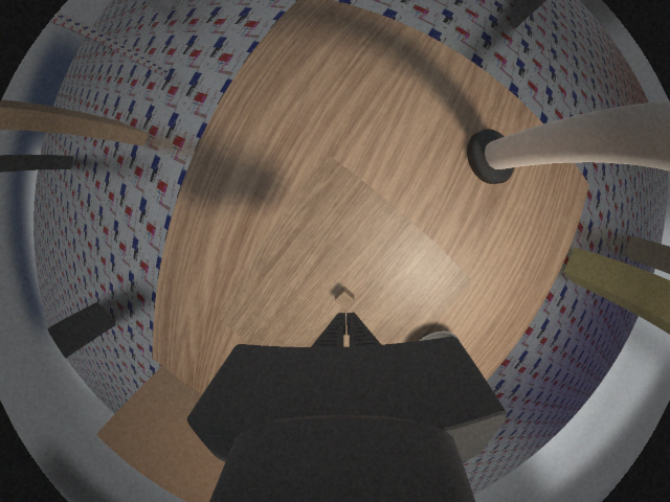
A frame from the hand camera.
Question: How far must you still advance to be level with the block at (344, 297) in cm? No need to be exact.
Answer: About 17 centimeters.

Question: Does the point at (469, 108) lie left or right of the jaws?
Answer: Right.

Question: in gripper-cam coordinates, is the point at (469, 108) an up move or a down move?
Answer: Up.

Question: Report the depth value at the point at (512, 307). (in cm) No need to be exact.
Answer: About 34 centimeters.

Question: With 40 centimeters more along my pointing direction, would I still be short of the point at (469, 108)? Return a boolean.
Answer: False

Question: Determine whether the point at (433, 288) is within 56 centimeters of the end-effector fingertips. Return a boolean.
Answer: True

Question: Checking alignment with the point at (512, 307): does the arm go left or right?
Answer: Right.

